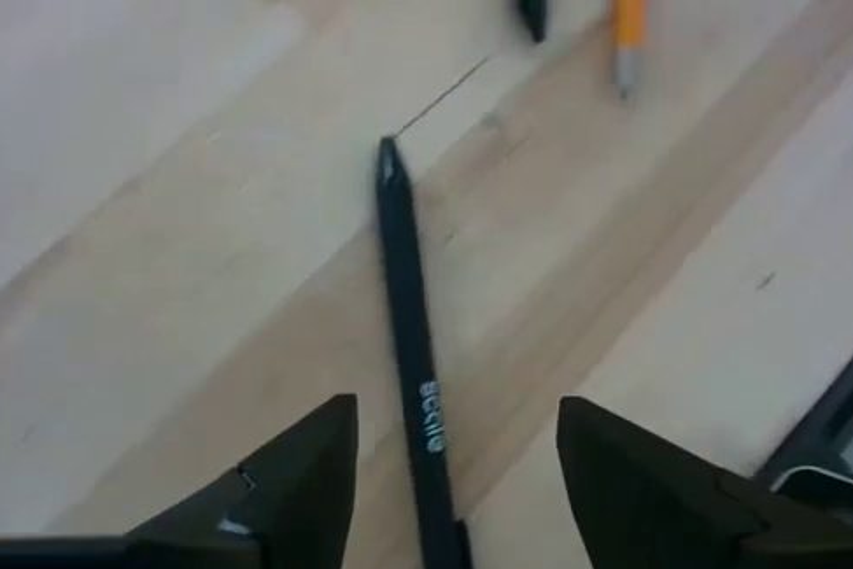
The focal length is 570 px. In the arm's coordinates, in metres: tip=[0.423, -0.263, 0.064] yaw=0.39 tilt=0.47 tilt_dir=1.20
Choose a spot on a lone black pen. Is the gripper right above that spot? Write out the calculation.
Lone black pen: at (417, 386)
Where the gripper would land: (404, 397)
Error right in the image: about 0.003 m
Error up in the image: about 0.003 m
Image right, in the arm's axes = (cos(yaw), sin(yaw)) = (cos(0.39), sin(0.39)) = (0.925, 0.380)
Image up, in the arm's axes = (-sin(yaw), cos(yaw)) = (-0.380, 0.925)
Move = error right * image right + error up * image up = 0.003 * (0.925, 0.380) + 0.003 * (-0.380, 0.925) = (0.002, 0.004) m
Goal = tip + move = (0.423, -0.263) + (0.002, 0.004) = (0.425, -0.259) m
Length of the move = sqrt(0.002^2 + 0.004^2) = 0.004 m
Lined up (within 0.02 m)? 0.004 < 0.02, so yes
